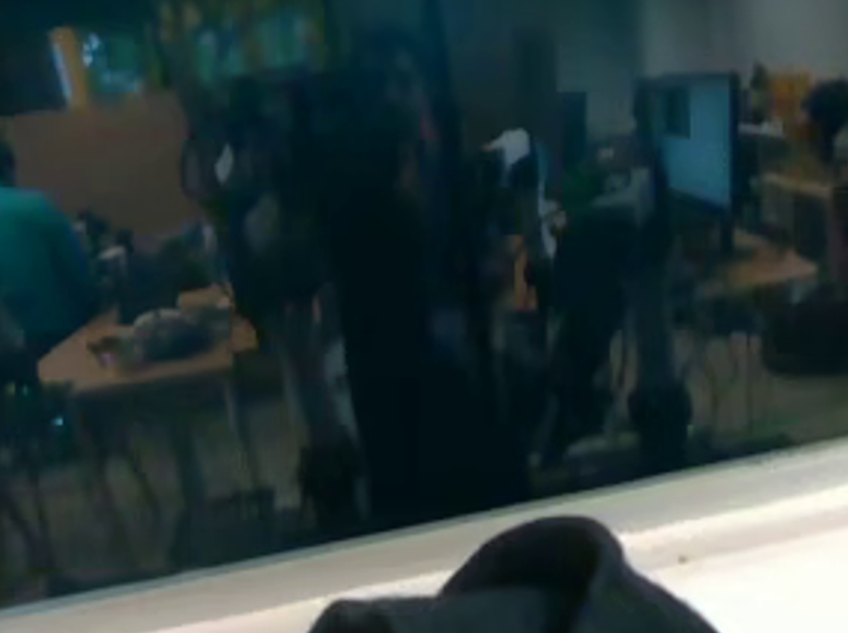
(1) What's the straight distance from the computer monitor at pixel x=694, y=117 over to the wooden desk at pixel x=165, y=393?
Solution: around 12.1 in
